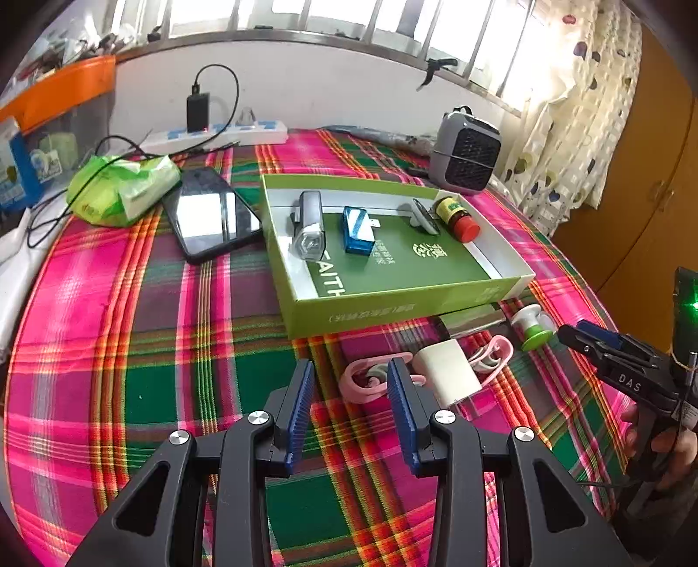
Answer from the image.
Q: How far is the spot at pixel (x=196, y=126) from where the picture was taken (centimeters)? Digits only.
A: 32.0
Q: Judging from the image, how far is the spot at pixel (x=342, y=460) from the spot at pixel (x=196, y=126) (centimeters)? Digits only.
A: 47.8
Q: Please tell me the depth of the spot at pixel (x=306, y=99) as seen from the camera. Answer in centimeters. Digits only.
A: 43.9
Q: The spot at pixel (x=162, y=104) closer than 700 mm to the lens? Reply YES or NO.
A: YES
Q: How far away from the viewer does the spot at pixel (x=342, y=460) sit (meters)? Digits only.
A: 0.123
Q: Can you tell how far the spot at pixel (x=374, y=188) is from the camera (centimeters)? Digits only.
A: 26.0
